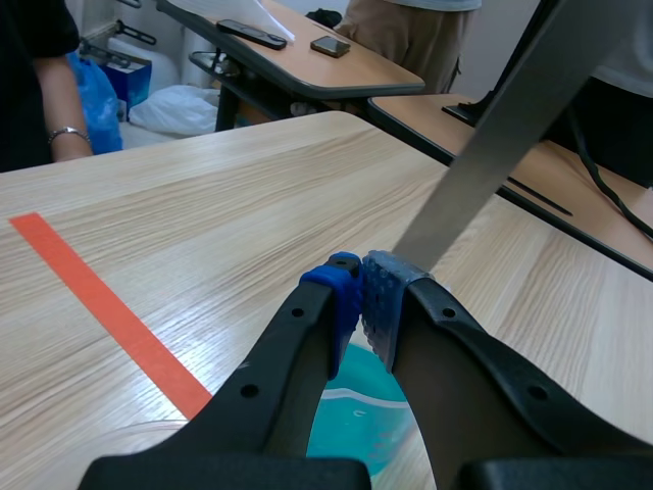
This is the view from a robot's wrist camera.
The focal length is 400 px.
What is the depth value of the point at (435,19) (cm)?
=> 117.2 cm.
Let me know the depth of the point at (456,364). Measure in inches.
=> 3.1 in.
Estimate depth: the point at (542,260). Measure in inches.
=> 19.6 in.
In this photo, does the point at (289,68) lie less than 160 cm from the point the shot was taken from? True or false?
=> True.
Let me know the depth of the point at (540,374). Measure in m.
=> 0.070 m.
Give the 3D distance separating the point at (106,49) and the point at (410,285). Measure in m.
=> 2.220 m.
